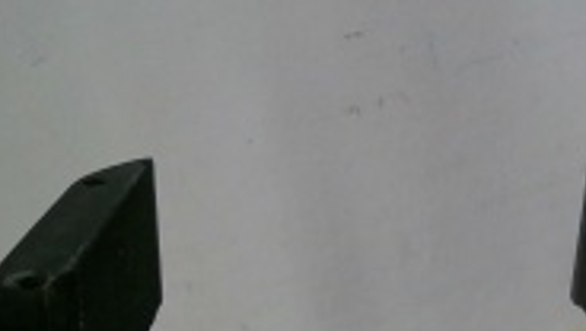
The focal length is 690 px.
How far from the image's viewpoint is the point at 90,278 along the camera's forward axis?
7.8 cm

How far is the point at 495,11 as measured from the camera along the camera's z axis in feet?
0.833

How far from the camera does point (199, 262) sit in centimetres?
26.0

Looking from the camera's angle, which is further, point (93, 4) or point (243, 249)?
point (243, 249)

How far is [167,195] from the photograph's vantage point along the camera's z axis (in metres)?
0.254

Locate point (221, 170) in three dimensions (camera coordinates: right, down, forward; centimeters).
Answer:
(-2.6, 0.2, 25.4)

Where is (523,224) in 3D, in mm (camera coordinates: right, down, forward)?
(91, 23, 272)

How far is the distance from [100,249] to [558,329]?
248 millimetres

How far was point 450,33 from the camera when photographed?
0.254 m

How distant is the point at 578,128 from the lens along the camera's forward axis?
0.875 feet

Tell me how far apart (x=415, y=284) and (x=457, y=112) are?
0.069 metres

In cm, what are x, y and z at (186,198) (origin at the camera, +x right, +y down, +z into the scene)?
(-3.9, 1.2, 25.5)

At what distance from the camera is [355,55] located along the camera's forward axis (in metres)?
0.251

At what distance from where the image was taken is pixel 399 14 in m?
0.250

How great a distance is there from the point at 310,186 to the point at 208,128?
43 mm

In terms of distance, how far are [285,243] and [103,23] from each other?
0.103 meters

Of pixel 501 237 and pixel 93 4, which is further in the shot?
pixel 501 237

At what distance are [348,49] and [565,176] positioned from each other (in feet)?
0.329

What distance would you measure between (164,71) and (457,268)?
136 mm

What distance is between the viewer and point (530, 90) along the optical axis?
261 mm
